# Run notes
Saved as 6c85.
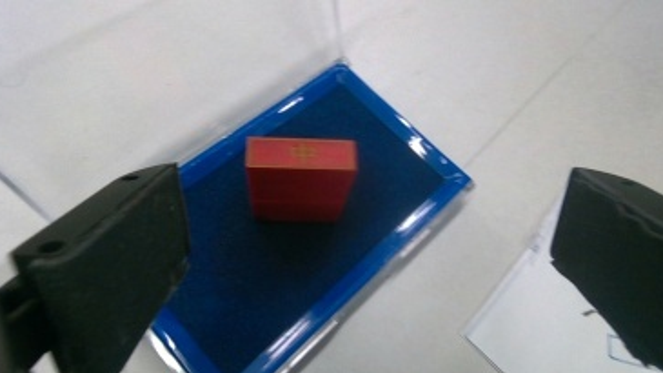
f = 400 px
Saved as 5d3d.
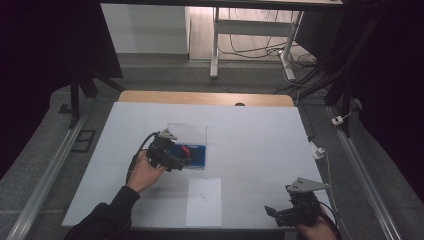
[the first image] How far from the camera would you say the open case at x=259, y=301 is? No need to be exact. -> 141 mm or so.
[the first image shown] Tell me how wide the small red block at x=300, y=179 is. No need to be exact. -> It's about 34 mm across.
